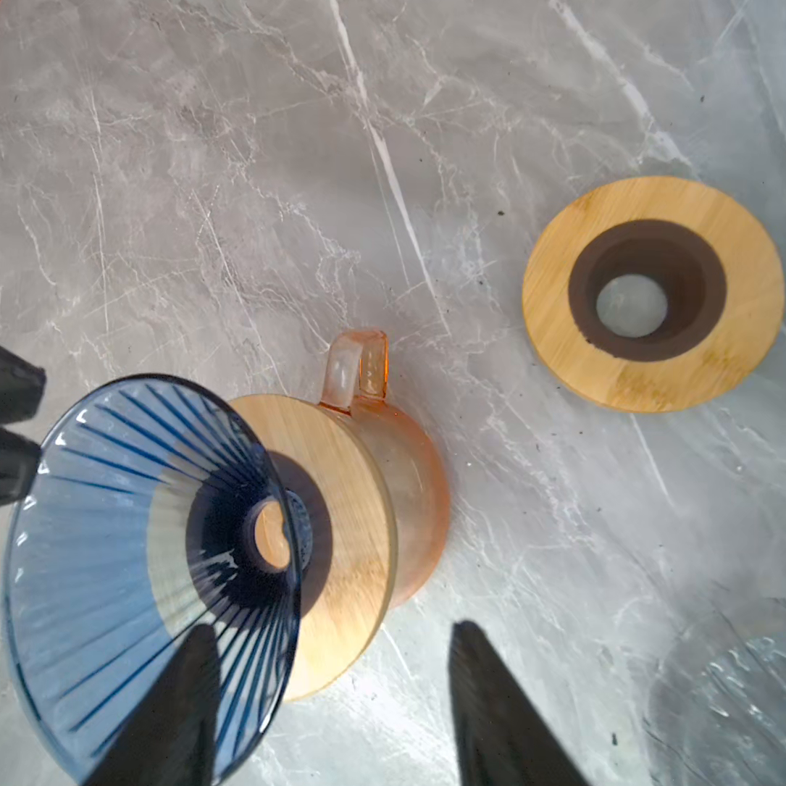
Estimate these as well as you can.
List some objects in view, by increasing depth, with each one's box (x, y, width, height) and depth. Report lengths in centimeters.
round wooden dripper stand: [230, 395, 168, 305]; 15.7 cm
round wooden dripper stand: [523, 177, 262, 235]; 20.4 cm

